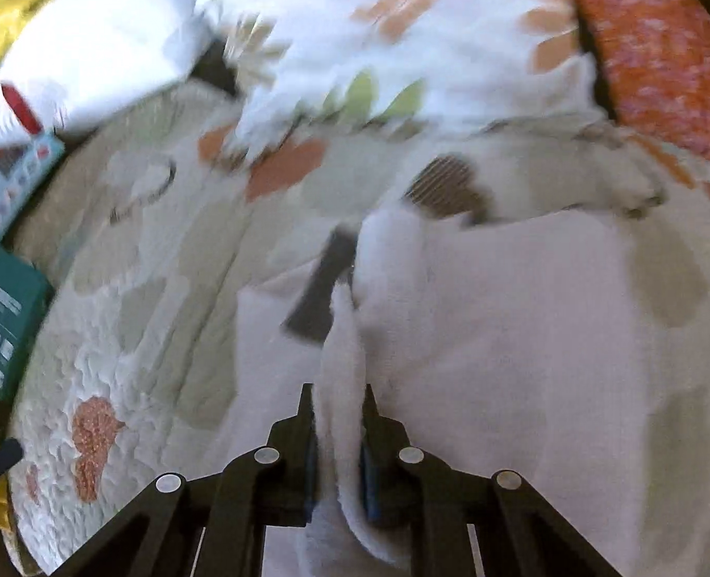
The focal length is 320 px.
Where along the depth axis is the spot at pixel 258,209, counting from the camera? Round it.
It's roughly 27 cm from the lens.

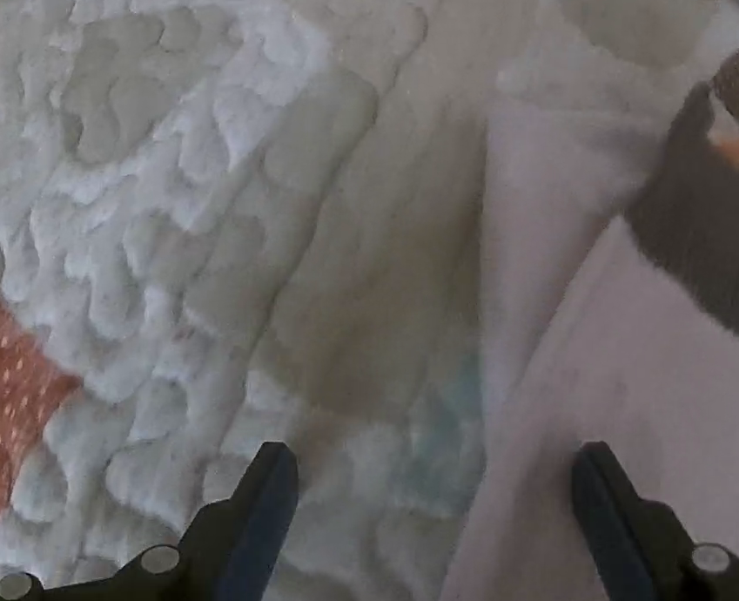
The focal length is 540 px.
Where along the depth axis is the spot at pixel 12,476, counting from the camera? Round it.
It's roughly 10 cm from the lens.

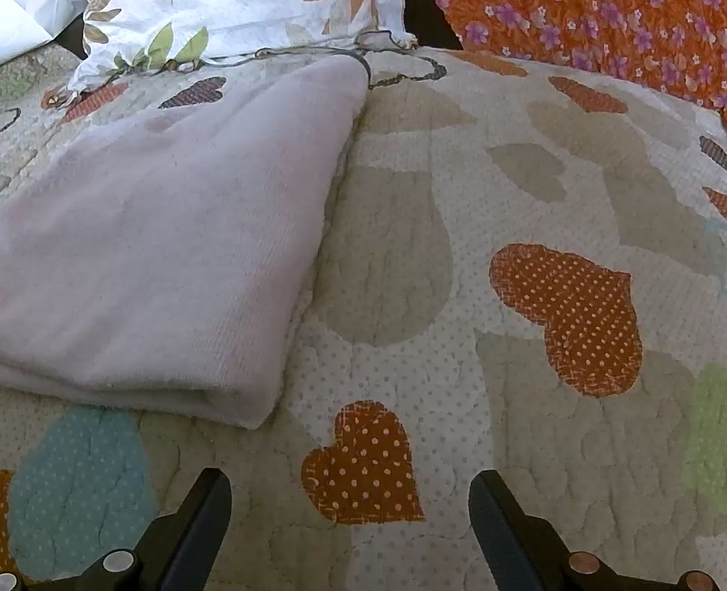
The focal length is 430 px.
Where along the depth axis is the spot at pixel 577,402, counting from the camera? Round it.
It's roughly 15 cm from the lens.

